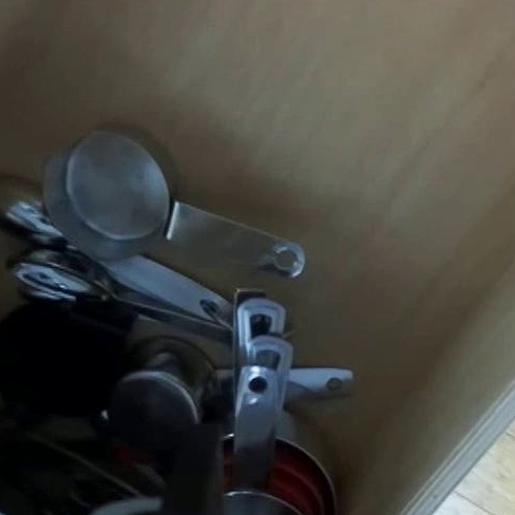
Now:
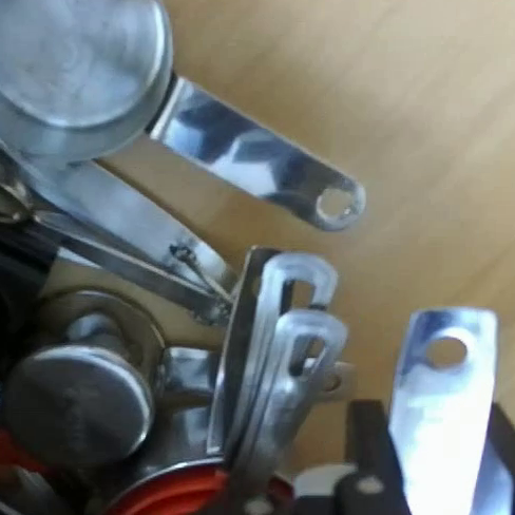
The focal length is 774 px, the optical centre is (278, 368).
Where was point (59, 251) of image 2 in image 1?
[137, 316]
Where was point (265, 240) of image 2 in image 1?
[265, 290]
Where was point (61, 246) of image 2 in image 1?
[137, 312]
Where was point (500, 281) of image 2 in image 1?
[444, 295]
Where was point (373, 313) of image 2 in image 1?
[354, 331]
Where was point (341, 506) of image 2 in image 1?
on the gripper
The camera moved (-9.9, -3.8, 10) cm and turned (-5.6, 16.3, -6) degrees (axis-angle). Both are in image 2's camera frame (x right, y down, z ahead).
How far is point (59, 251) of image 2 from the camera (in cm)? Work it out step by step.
In image 1: (137, 316)
Lens distortion: small
Corrected for the turn = (137, 316) rotated by (5.6, -16.3, 6) degrees = (-102, 201)
Shift in x = -102 - 59 = -161 px
Pixels from centre = -102 - 278 = -380 px
Depth = (focal length * move right - pixels from centre * move ahead) / shift = (774 * (-9.9) - (-380) * 10) / (-161) = (-7662.6 - (-3800)) / (-161) = -3862.6 / (-161) = 24.0 cm
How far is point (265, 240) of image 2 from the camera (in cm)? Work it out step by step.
In image 1: (265, 290)
Lens distortion: small
Corrected for the turn = (265, 290) rotated by (5.6, -16.3, 6) degrees = (49, 194)
Shift in x = 49 - 265 = -216 px
Pixels from centre = 49 - 278 = -229 px
Depth = (focal length * move right - pixels from centre * move ahead) / shift = (774 * (-9.9) - (-229) * 10) / (-216) = (-7662.6 - (-2290)) / (-216) = -5372.6 / (-216) = 24.9 cm
